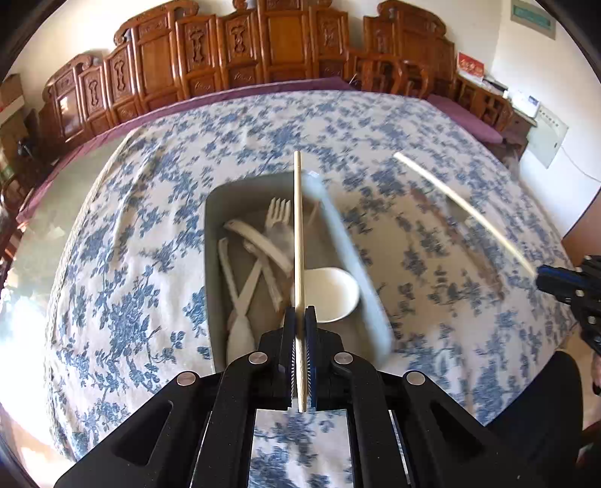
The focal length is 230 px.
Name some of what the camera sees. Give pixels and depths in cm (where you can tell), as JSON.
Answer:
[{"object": "grey metal tray", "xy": [213, 233]}, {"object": "pale chopstick", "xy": [298, 224], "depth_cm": 15.8}]

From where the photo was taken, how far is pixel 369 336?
0.178 meters

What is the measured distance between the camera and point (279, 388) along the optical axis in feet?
0.221

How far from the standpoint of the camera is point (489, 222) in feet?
0.921

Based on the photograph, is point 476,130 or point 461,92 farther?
point 461,92

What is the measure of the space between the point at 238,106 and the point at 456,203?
1.778ft

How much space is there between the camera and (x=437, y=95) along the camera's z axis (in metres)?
1.107

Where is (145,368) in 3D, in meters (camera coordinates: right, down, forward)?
(-0.151, 0.118, 0.163)

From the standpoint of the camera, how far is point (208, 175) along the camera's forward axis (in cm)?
33.1

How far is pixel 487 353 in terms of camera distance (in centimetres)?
16.8

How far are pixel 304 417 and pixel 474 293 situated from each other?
0.228 metres

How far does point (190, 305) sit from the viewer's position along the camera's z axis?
0.208m

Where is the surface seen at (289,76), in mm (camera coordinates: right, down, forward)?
(-62, -911, 1016)

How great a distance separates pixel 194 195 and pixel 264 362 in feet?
0.948

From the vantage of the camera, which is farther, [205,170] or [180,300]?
[205,170]

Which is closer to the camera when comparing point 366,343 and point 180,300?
point 366,343

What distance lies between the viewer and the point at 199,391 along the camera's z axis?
2.41 inches

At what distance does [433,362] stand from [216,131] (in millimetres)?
526
